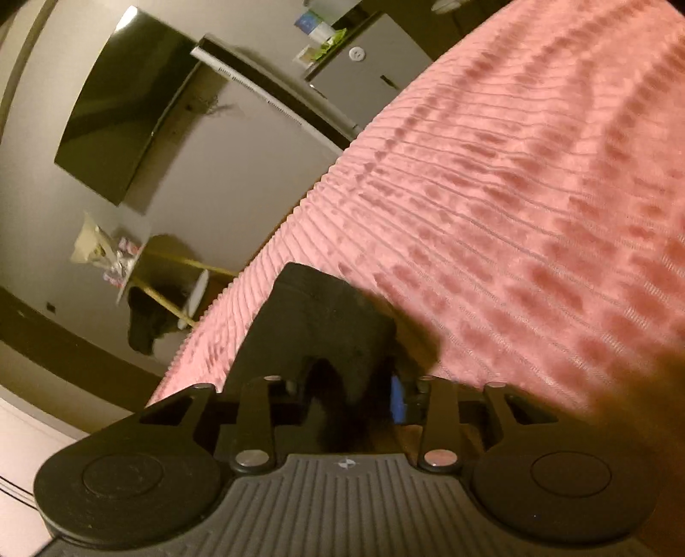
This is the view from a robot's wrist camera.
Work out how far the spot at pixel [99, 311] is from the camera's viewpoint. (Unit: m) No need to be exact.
1.80 m.

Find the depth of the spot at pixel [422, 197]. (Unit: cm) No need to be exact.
Roughly 20 cm.

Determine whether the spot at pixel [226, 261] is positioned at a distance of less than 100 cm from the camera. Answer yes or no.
no

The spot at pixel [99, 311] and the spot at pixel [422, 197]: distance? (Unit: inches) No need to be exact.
Roughly 97 in in a straight line.

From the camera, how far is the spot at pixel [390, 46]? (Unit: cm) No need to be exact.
It's about 86 cm away.

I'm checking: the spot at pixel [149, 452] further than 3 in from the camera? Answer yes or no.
no

